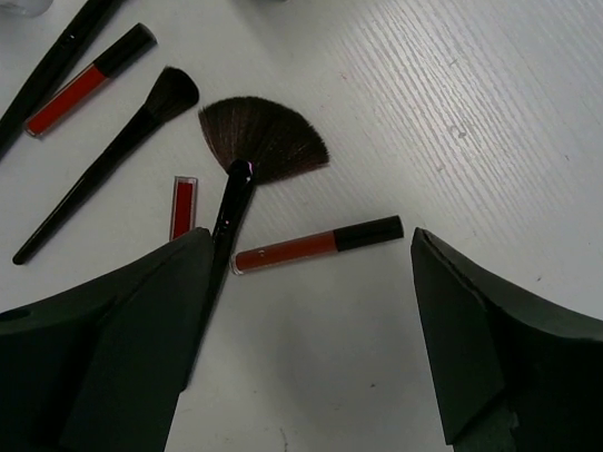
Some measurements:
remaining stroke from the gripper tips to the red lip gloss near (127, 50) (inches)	6.0
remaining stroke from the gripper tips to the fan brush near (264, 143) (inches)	4.0
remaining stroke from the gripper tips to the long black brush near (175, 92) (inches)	5.1
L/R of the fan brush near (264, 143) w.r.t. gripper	left
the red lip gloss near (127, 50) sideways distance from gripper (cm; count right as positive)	-11.9
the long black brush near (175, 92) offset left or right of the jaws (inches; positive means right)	-3.5
